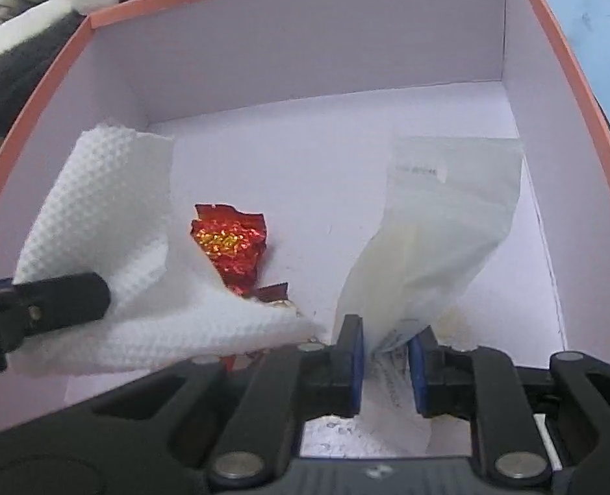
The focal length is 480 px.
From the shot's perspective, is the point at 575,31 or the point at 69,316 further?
the point at 575,31

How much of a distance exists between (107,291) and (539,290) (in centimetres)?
21.3

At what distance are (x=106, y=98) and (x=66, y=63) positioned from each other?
5.2cm

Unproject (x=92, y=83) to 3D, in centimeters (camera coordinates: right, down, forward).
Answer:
(-16.2, -11.7, 32.1)

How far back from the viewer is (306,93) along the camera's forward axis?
14.19 inches

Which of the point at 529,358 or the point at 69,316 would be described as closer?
the point at 69,316

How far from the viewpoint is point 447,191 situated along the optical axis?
0.12 meters

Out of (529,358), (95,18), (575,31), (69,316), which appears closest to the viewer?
(69,316)

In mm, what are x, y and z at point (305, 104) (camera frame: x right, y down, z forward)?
(-1, -110, 361)

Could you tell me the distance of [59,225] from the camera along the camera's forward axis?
16.7 cm

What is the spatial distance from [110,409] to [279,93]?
32.2 centimetres

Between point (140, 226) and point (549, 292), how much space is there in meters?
0.21

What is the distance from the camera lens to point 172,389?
8.6 cm

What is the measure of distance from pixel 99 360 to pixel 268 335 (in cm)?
6.6

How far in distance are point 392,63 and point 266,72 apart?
9.4cm

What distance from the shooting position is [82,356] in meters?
0.17

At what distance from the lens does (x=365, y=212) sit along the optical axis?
298 millimetres

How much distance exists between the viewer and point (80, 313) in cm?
15.9

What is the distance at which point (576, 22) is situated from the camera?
350 mm

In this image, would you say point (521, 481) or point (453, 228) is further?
point (453, 228)

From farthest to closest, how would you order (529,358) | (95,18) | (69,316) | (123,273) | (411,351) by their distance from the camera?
(95,18)
(529,358)
(123,273)
(69,316)
(411,351)

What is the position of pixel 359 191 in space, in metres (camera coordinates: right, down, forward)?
(0.035, -0.036, 0.307)

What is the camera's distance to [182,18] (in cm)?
30.6
